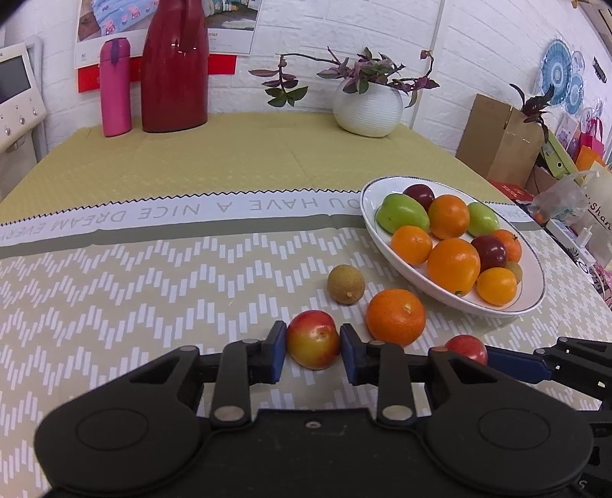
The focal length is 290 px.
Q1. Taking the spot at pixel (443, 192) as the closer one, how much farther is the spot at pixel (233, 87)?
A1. 20.3 centimetres

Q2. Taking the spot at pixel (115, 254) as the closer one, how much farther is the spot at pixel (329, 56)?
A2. 32.9 centimetres

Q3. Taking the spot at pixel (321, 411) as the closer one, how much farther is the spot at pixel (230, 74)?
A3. 42.9 centimetres

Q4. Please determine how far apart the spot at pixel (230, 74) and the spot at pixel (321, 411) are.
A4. 63.7 centimetres

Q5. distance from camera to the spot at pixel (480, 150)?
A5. 70.0 centimetres

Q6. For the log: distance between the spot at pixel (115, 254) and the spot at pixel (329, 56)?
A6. 59.8 centimetres

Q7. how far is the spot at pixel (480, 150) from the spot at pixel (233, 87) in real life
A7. 70.2 centimetres

